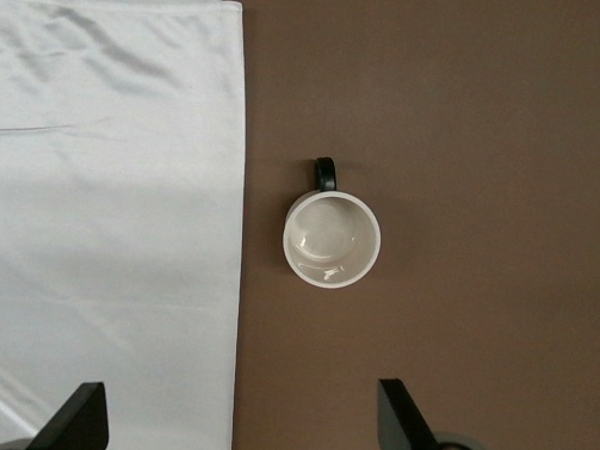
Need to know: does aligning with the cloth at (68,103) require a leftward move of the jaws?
Yes
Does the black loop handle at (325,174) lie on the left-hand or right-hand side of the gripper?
That's right.
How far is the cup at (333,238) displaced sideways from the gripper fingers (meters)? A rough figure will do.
My estimate is 0.08 m right.
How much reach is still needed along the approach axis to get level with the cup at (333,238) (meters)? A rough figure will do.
It's 0.37 m.
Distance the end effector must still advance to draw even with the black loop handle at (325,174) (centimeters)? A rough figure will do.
33 cm.
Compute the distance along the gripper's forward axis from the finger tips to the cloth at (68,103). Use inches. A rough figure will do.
Roughly 14 in ahead of the tips.
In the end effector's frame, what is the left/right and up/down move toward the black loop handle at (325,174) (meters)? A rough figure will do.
Move 0.07 m right and 0.07 m up.
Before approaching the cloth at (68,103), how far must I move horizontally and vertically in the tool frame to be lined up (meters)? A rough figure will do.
It's 0.21 m left and 0.15 m up in the gripper's frame.
